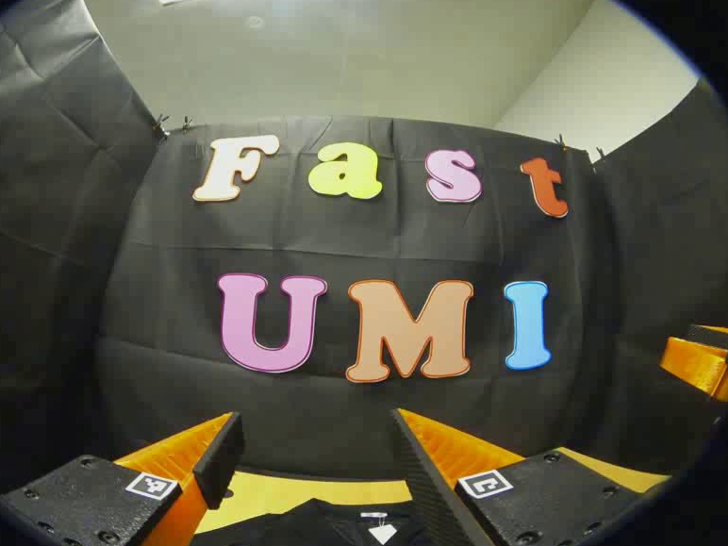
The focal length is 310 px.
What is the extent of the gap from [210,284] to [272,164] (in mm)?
487

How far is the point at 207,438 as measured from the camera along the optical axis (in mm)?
108

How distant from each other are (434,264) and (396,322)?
199 mm

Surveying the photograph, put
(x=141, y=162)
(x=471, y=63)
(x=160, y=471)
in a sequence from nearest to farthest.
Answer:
(x=160, y=471) → (x=141, y=162) → (x=471, y=63)

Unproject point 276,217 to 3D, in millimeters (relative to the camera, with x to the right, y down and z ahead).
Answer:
(-250, -184, 824)

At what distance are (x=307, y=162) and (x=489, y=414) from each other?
100.8 centimetres

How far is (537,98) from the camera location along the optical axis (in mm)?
1455

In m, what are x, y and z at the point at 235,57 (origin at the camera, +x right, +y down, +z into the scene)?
(-0.772, -1.632, 1.347)

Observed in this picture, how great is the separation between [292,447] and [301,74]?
228.0 cm

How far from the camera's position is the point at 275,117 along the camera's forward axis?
3.229 feet

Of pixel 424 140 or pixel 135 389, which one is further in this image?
pixel 424 140

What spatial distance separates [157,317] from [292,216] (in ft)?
1.691

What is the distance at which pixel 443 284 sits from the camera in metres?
0.748

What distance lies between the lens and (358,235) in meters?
0.805

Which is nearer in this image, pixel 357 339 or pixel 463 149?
pixel 357 339

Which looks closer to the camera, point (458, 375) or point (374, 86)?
point (458, 375)

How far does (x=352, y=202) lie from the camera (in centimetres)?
84.4

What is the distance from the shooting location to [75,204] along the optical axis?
51.7 cm

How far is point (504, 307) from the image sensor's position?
2.481ft

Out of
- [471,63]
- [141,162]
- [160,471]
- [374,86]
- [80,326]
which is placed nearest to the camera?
[160,471]

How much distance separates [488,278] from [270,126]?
3.127 ft

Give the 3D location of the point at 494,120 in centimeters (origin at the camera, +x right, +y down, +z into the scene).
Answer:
(109.4, -134.5, 192.8)

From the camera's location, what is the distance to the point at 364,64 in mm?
1522
